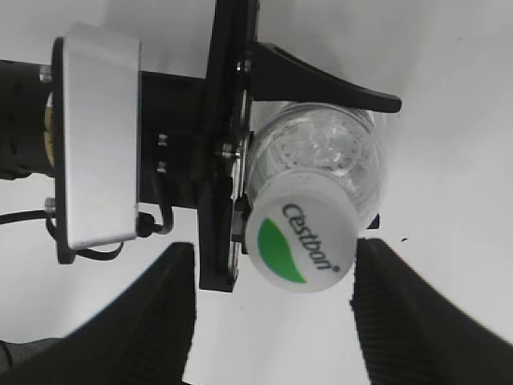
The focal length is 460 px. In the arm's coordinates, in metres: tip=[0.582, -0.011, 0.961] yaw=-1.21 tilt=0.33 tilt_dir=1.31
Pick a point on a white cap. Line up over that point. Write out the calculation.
White cap: pixel (302, 223)
Going straight down, the gripper lands at: (280, 266)
Offset right in the picture ~ 0.006 m
Offset up in the picture ~ 0.013 m
Picture right, in the arm's axes = (cos(yaw), sin(yaw)) = (cos(-1.21), sin(-1.21)) = (0.353, -0.936)
Picture up, in the arm's axes = (-sin(yaw), cos(yaw)) = (0.936, 0.353)
Move = offset right * picture right + offset up * picture up = 0.006 * (0.353, -0.936) + 0.013 * (0.936, 0.353) = (0.014, -0.001) m
Target = tip + move = (0.582, -0.011) + (0.014, -0.001) = (0.596, -0.012) m
Distance to move = sqrt(0.014**2 + (-0.001)**2) = 0.014 m
Lined up before the move (within 0.02 m)? 0.014 < 0.02, so yes
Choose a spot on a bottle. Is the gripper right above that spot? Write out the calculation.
Bottle: pixel (310, 191)
Going straight down, the gripper lands at: (280, 266)
Offset right in the picture ~ 0.007 m
Offset up in the picture ~ 0.021 m
Picture right, in the arm's axes = (cos(yaw), sin(yaw)) = (cos(-1.21), sin(-1.21)) = (0.353, -0.936)
Picture up, in the arm's axes = (-sin(yaw), cos(yaw)) = (0.936, 0.353)
Move = offset right * picture right + offset up * picture up = 0.007 * (0.353, -0.936) + 0.021 * (0.936, 0.353) = (0.022, 0.001) m
Target = tip + move = (0.582, -0.011) + (0.022, 0.001) = (0.604, -0.010) m
Distance to move = sqrt(0.022**2 + 0.001**2) = 0.022 m
Lined up (within 0.02 m)? 0.022 >= 0.02, so no
